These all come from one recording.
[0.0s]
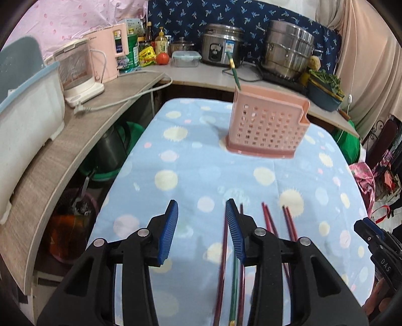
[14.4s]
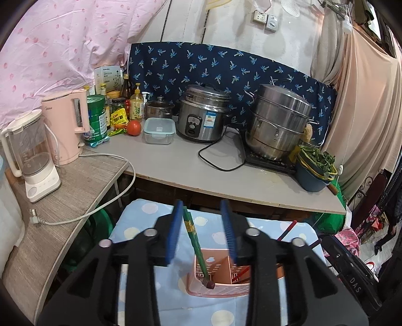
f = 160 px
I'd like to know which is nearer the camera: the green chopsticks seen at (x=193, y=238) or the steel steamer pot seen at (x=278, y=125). green chopsticks
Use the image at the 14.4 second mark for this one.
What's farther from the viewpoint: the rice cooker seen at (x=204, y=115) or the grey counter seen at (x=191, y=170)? rice cooker
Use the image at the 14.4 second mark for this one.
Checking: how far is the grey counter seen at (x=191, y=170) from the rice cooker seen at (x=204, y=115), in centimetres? 26.6
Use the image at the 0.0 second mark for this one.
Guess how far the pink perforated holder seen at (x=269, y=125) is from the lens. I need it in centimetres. 29.0
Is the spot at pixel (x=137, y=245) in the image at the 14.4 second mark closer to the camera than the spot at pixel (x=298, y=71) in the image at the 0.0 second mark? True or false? true
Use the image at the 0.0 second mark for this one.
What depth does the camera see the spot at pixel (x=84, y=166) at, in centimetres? 46.6
